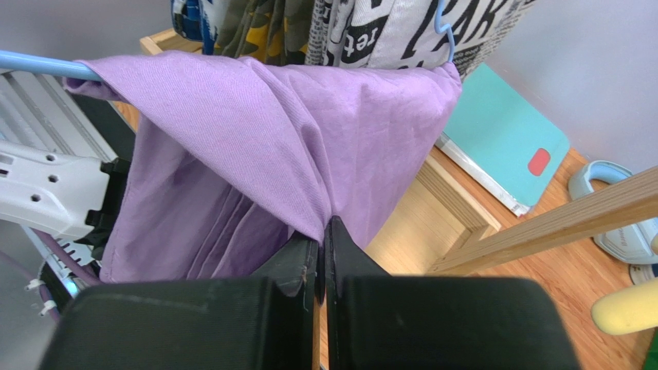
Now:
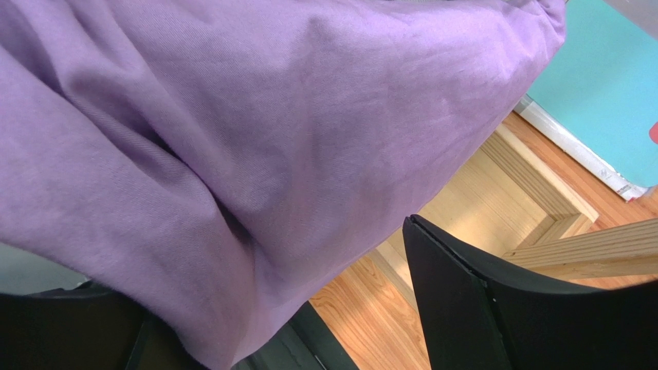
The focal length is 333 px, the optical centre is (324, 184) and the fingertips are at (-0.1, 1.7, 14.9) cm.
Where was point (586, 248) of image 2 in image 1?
[496, 243]
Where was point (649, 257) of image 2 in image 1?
[536, 239]
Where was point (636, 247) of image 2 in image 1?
[527, 235]
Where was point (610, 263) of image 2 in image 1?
[513, 249]
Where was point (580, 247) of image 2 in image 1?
[492, 243]
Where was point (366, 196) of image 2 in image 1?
[374, 194]
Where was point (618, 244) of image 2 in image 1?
[516, 236]
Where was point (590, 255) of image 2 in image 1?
[499, 246]
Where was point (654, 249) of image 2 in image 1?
[538, 233]
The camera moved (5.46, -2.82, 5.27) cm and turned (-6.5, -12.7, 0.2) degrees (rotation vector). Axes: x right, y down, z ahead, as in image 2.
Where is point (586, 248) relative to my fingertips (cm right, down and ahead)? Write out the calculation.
In image 1: (496, 243)
Lens distortion: small
Without the rotation = (496, 243) rotated by (6.5, 12.7, -0.2) degrees = (600, 210)
Parallax in y = 210 − 248 = -38 px
Pixels from centre = 210 − 184 = 26 px
Depth = (focal length × move down − pixels from centre × move ahead) ÷ parallax = (333 × (-2.82) − 26 × 5.27) ÷ (-38) = (-939.06 − 137.02) ÷ (-38) = -1076.08 ÷ (-38) = 28.3 cm
Right of the camera ≈ 22.6 cm
Down from the camera ≈ 5.6 cm
Offset = (right, down, depth) − fingertips = (22.6, 5.6, 28.3) − (-0.1, 1.7, 14.9) = (22.7, 3.9, 13.4) cm
Between the fingers? no
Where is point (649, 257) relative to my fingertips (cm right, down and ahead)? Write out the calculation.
In image 1: (536, 239)
Lens distortion: small
Without the rotation = (536, 239) rotated by (6.5, 12.7, -0.2) degrees = (655, 206)
Parallax in y = 206 − 257 = -51 px
Pixels from centre = 206 − 184 = 22 px
Depth = (focal length × move down − pixels from centre × move ahead) ÷ parallax = (333 × (-2.82) − 22 × 5.27) ÷ (-51) = (-939.06 − 115.94) ÷ (-51) = -1055 ÷ (-51) = 20.7 cm
Right of the camera ≈ 20.5 cm
Down from the camera ≈ 4.6 cm
Offset = (right, down, depth) − fingertips = (20.5, 4.6, 20.7) − (-0.1, 1.7, 14.9) = (20.6, 2.9, 5.8) cm
Between the fingers? no
